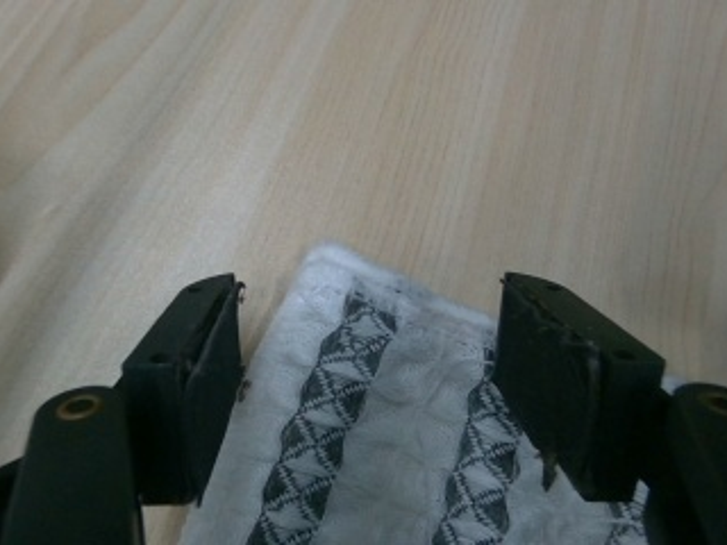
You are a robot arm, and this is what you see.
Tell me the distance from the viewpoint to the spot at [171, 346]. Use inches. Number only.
2.7
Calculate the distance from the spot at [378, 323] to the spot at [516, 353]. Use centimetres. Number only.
3.5
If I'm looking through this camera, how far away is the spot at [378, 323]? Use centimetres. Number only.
11.5
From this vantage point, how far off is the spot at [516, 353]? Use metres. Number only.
0.089
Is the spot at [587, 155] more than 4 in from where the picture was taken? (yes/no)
yes
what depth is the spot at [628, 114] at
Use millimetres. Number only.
155
